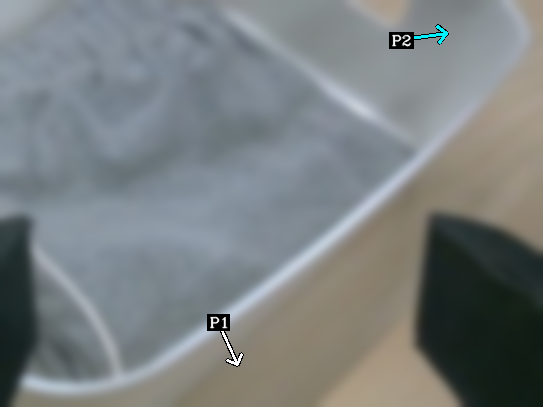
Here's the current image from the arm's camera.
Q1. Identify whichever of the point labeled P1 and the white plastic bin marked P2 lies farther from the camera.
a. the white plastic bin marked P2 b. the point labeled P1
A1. a

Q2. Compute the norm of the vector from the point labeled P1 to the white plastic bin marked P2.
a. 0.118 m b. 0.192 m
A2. b

